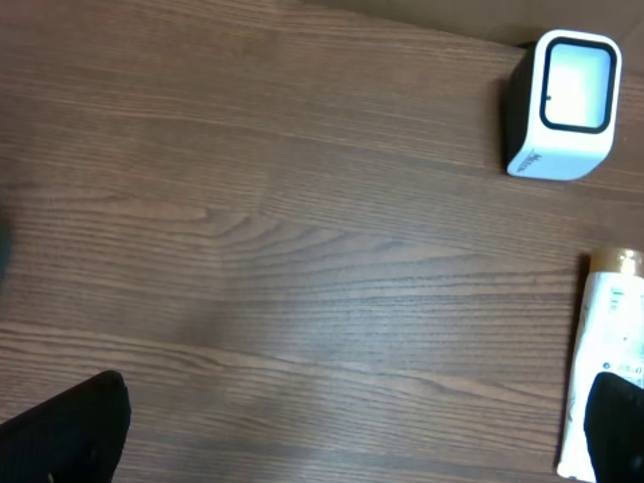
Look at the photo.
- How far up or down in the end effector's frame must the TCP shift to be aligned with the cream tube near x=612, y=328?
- Down by 17.3 cm.
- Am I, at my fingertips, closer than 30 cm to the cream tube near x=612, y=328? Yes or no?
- No.
